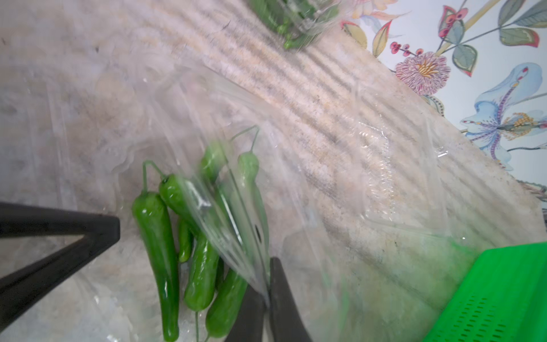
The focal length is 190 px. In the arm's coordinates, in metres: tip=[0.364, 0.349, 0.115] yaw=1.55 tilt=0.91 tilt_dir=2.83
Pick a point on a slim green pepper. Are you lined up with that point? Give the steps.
Slim green pepper: pixel (149, 208)
Going straight down, the gripper lands at: (230, 261)
Offset right in the image ≈ -0.068 m
Offset up in the image ≈ 0.035 m
Image right, in the arm's axes = (cos(yaw), sin(yaw)) = (cos(1.55), sin(1.55)) = (0.021, 1.000)
Image up, in the arm's axes = (-sin(yaw), cos(yaw)) = (-1.000, 0.021)
Move = offset right · image right + offset up · image up = -0.068 · (0.021, 1.000) + 0.035 · (-1.000, 0.021) = (-0.036, -0.067) m
New position = tip + move = (0.364, 0.349) + (-0.036, -0.067) = (0.328, 0.282) m
Distance to move = √((-0.036)² + (-0.067)²) = 0.076 m
Lined up (within 0.02 m)? 0.076 ≥ 0.02, so no
